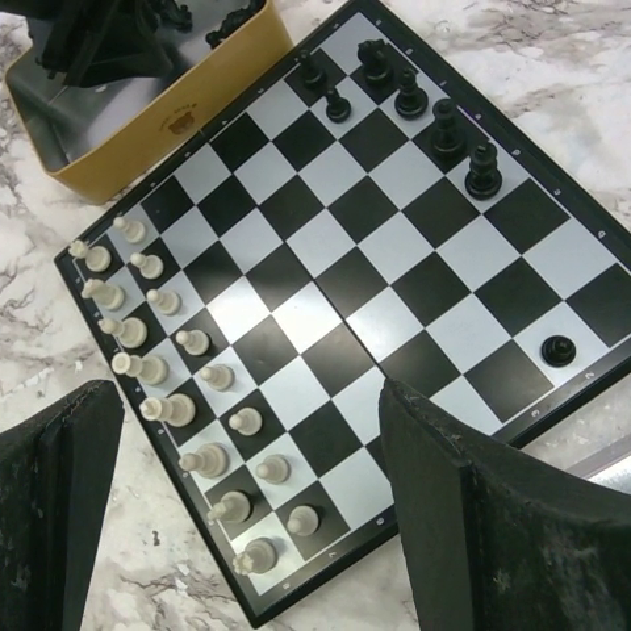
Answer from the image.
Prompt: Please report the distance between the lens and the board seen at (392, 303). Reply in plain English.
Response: Depth: 321 mm.

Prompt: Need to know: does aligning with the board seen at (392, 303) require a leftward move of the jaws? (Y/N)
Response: N

